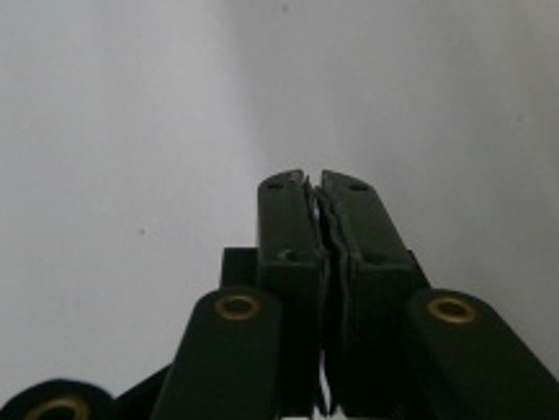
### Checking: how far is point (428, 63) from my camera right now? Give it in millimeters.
194 millimeters, roughly.

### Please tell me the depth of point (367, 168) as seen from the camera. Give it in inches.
Its depth is about 7.4 inches.

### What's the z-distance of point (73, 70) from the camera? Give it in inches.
Close to 8.2 inches.

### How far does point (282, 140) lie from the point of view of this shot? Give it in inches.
The camera is 7.6 inches from point (282, 140).

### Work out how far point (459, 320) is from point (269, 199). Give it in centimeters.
4.1 centimeters

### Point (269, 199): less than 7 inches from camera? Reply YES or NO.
YES

